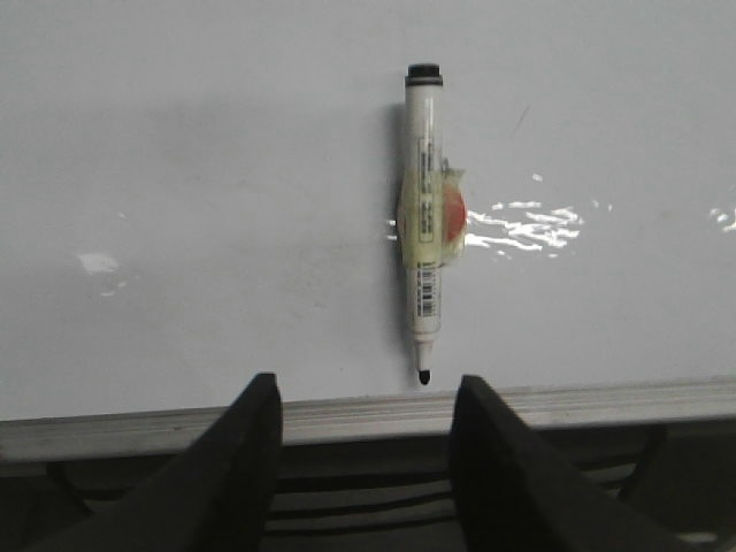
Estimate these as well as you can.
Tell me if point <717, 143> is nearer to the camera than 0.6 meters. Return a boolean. true
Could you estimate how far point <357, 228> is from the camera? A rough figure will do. 0.26 meters
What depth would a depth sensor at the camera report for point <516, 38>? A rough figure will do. 0.25 meters
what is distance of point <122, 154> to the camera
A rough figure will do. 0.25 meters
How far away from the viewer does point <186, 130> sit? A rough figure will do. 0.25 meters
